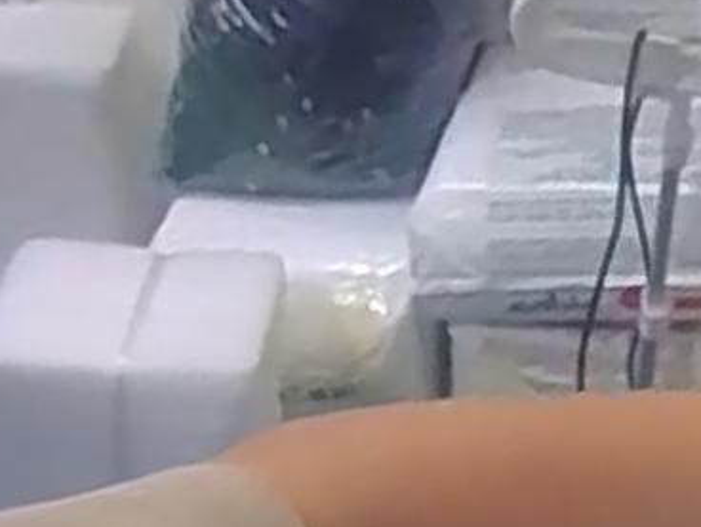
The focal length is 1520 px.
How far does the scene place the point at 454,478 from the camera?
1.427ft

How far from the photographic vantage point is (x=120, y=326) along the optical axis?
57.81 inches

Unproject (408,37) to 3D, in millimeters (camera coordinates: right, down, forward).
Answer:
(60, -234, 1564)

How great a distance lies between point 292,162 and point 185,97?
18.8 centimetres

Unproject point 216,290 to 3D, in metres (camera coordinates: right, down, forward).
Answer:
(-0.130, 0.026, 1.494)

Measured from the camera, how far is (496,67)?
167.4 cm

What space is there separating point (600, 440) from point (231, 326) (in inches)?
41.81

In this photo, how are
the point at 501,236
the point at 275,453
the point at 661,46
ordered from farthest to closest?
the point at 501,236 > the point at 661,46 > the point at 275,453

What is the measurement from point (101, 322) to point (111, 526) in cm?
111.2

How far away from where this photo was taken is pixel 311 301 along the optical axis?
163.9 cm

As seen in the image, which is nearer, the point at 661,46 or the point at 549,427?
the point at 549,427

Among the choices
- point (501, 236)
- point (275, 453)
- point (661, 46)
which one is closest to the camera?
point (275, 453)

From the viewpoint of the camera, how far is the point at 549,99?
1.61 m

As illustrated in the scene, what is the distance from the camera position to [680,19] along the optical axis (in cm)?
169.7

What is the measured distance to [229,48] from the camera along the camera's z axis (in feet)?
5.51

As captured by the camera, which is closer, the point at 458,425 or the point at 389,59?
the point at 458,425

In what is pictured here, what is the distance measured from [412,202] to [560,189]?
0.16 meters

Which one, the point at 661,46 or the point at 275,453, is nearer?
the point at 275,453

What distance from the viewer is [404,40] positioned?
1561mm

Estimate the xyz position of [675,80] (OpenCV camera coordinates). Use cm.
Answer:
(25.1, -14.1, 116.3)

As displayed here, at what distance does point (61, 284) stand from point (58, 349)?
0.219ft

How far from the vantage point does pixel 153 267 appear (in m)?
1.49

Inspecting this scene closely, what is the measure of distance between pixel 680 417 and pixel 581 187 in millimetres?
1157
